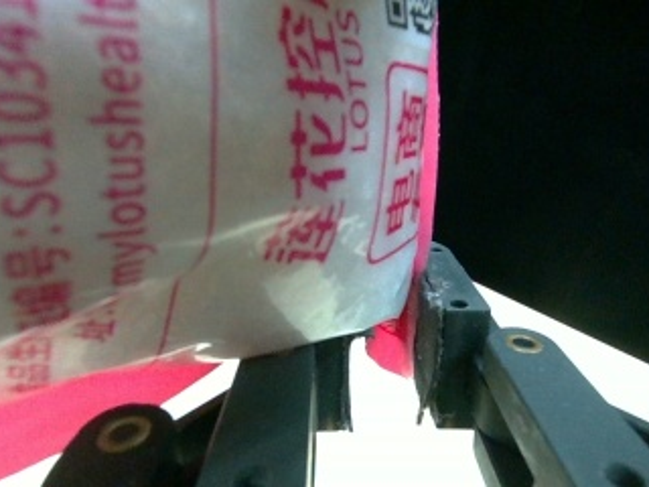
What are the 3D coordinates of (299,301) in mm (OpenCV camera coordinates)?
(-4, 9, 68)

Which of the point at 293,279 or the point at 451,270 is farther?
the point at 451,270

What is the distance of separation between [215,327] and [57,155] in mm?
31

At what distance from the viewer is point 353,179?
0.201 feet

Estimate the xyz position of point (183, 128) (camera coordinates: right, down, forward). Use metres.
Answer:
(-0.015, -0.012, 0.047)

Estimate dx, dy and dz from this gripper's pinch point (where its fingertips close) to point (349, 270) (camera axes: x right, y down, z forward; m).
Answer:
(-0.009, -0.003, -0.043)

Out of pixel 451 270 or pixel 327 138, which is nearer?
pixel 327 138

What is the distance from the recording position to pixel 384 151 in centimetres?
6.2

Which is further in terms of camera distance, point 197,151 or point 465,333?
point 465,333

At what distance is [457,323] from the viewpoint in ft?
0.244

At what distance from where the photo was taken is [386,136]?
61mm

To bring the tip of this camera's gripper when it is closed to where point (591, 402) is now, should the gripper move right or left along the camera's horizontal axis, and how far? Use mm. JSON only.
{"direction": "right", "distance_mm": 22}

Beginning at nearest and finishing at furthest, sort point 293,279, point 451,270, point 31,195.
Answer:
point 31,195 → point 293,279 → point 451,270

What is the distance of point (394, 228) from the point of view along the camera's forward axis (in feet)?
0.233

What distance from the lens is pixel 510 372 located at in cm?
6.4

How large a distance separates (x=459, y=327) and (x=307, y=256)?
0.030 meters

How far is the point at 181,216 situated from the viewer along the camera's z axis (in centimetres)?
5.1

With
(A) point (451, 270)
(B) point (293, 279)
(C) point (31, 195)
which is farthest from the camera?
(A) point (451, 270)

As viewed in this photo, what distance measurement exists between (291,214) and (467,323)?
37 millimetres

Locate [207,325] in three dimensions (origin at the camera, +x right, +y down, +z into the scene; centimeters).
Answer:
(-1.7, 1.2, 6.3)

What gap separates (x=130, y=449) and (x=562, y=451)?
5.2 centimetres

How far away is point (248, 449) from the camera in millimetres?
52

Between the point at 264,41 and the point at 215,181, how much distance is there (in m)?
0.016

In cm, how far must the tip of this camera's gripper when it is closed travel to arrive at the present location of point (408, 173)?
4.9

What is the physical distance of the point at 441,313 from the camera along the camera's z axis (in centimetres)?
7.5

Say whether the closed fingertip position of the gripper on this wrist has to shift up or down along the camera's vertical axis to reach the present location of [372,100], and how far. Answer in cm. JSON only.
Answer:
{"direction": "up", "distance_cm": 2.6}
